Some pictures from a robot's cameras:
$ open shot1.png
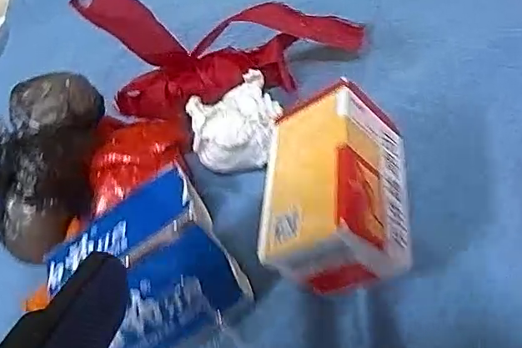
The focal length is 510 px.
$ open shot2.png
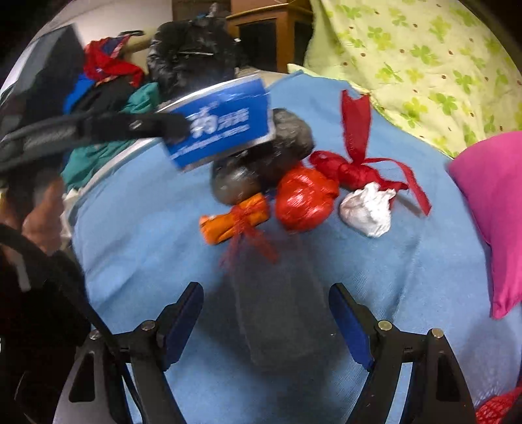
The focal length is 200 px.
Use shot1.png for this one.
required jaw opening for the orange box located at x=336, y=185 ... 6.6 cm
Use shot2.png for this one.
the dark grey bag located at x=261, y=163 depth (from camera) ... 17.4 cm
